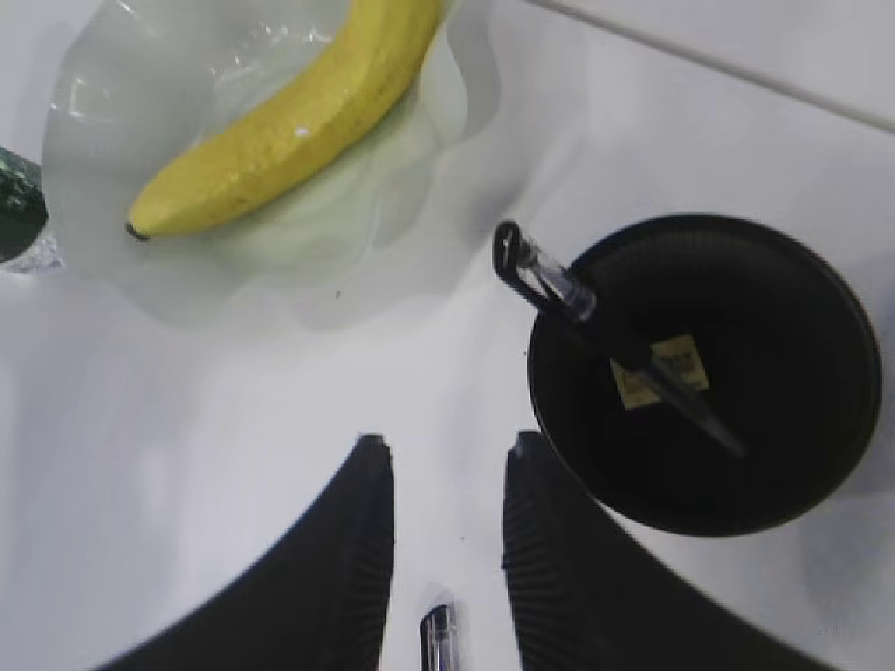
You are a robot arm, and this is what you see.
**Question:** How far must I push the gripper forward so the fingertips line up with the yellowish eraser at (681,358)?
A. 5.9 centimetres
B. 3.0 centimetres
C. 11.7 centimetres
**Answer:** C. 11.7 centimetres

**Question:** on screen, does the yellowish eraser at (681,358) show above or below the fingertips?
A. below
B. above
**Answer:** B. above

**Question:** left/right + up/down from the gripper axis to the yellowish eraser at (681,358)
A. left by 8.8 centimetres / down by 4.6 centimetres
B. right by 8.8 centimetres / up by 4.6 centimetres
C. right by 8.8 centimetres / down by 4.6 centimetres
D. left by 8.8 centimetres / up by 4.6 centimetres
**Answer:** C. right by 8.8 centimetres / down by 4.6 centimetres

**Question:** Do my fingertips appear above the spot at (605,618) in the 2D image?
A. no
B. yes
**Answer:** B. yes

